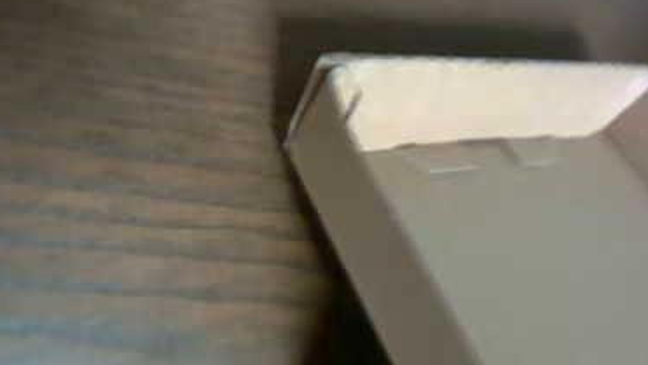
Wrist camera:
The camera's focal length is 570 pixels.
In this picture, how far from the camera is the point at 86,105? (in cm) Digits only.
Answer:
17.9
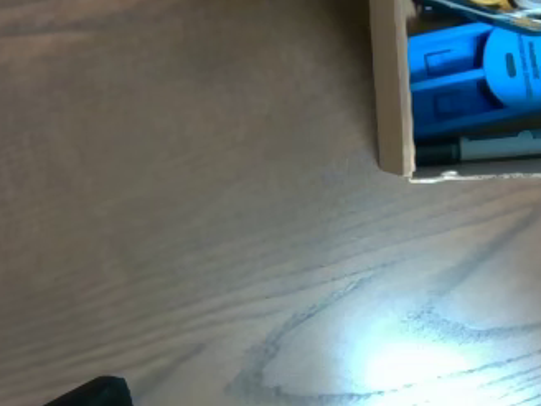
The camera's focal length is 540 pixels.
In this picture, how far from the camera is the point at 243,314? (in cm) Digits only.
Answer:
32.0
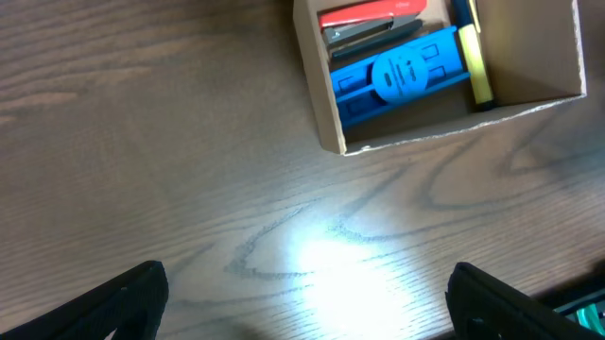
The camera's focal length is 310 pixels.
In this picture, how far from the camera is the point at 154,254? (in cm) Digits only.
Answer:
31.2
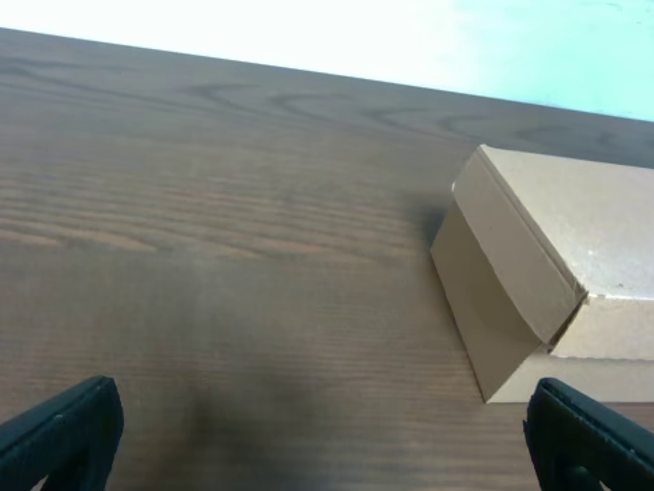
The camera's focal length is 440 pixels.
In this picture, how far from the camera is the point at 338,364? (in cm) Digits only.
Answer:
27.0
